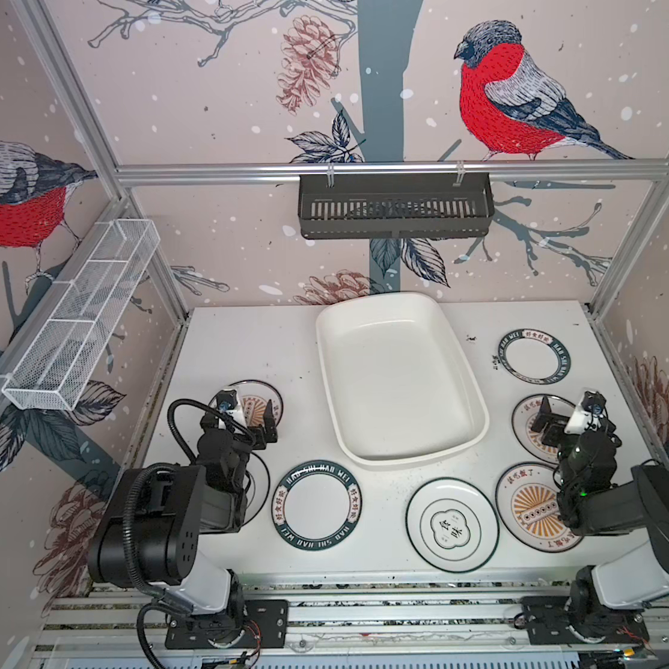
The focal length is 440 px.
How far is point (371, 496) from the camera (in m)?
0.896
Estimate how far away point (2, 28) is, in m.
0.690
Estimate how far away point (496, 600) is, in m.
0.781
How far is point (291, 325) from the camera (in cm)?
123.8
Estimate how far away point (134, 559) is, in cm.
44.9
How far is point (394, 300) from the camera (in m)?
1.141
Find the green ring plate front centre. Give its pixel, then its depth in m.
(317, 505), 0.882 m
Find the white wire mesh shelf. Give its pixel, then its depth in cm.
(53, 373), 70.9 cm
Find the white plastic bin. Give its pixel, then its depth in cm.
(400, 381), 108.0 cm
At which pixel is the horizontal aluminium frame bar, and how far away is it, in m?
(296, 174), 0.930 m
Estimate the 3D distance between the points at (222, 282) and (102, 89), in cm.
50.2
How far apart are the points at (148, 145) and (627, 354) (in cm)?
123.4
